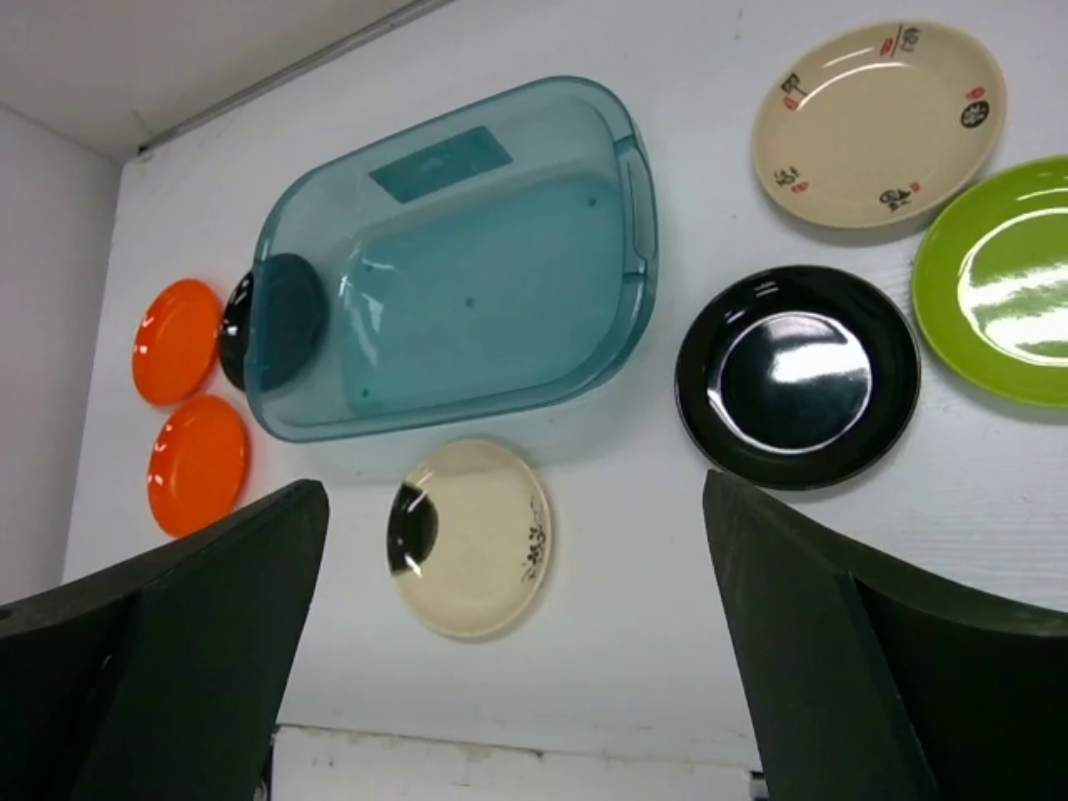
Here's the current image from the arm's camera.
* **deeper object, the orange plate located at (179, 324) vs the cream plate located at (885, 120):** The orange plate
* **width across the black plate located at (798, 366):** 0.147 metres
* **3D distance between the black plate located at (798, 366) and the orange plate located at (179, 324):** 0.676 metres
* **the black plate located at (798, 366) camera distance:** 0.433 metres
